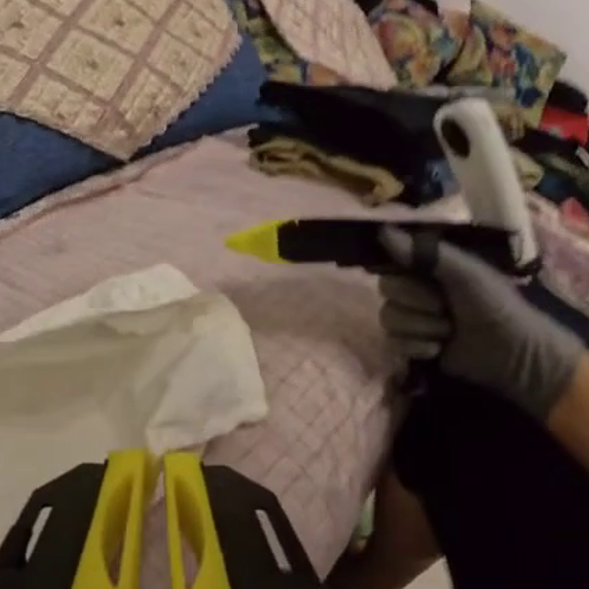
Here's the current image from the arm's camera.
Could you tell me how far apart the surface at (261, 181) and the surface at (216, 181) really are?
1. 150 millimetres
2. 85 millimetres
2.

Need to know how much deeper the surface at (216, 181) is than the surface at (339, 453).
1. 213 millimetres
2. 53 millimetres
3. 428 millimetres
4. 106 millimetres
3.

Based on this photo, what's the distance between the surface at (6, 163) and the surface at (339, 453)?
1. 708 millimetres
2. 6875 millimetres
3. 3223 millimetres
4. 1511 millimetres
1.

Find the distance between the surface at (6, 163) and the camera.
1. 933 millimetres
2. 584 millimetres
2.

